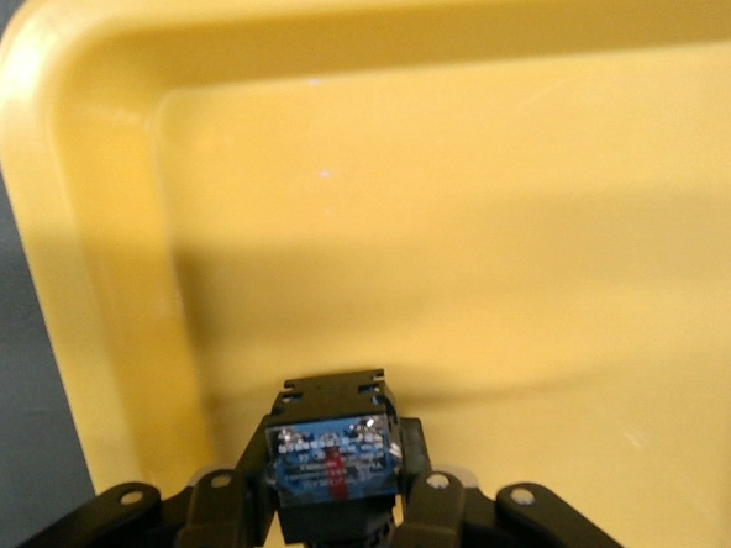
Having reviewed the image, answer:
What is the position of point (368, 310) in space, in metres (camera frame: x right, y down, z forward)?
(0.001, 0.012, 0.153)

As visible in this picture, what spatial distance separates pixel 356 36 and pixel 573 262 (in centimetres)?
9.5

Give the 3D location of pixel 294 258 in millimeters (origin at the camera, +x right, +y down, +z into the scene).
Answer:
(-22, -5, 148)

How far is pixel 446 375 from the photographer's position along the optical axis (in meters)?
0.160

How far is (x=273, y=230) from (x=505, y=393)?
9.5cm

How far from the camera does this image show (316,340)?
6.08 inches

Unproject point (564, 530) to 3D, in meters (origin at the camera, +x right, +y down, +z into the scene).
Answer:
(0.040, 0.052, 0.095)

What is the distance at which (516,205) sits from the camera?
0.148 metres

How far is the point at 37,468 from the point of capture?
0.537 feet

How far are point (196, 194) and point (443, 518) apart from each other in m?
0.108

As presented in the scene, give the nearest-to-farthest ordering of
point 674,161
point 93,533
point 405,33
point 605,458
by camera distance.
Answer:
point 93,533
point 405,33
point 674,161
point 605,458

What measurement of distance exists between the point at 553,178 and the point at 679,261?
0.173 ft

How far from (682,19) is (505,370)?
114mm

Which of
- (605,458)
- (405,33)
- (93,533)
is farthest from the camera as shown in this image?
(605,458)

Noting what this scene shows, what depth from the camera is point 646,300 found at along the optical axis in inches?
6.25

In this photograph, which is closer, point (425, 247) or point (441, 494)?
point (441, 494)

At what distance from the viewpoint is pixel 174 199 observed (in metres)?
0.141

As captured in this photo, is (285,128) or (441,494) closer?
(441,494)

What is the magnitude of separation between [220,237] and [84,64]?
5.5 centimetres

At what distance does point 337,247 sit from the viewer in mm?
148

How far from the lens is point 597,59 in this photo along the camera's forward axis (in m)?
0.140

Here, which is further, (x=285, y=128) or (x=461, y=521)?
(x=285, y=128)

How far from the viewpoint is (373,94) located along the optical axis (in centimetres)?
13.8
